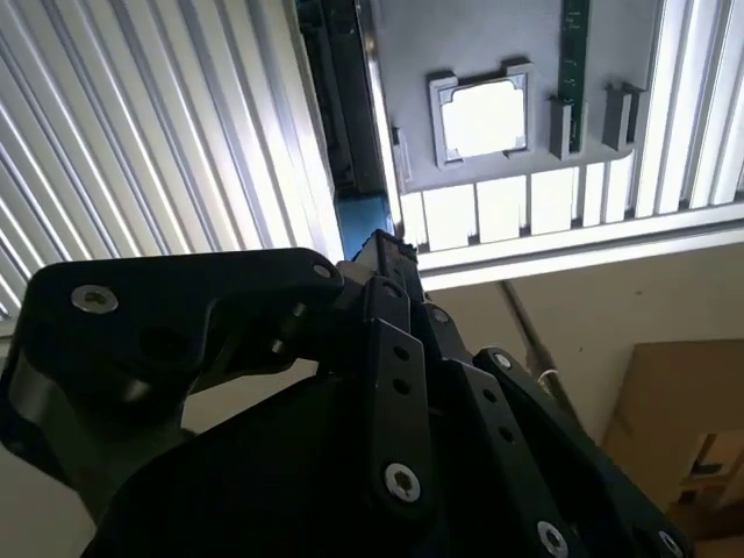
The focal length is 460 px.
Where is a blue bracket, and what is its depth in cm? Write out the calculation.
Pixel: (365, 216)
Edges: (339, 228), (391, 220)
Size in the image = √((391 - 339)² + (228 - 220)²) = 53 px
True size ≈ 2.0 cm
Distance from the camera = focal length · true size / size in the image = 460 · 2.0 / 53 = 17.4 cm
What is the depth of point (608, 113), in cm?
29.0
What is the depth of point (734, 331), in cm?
117.8
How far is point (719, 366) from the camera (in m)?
1.07
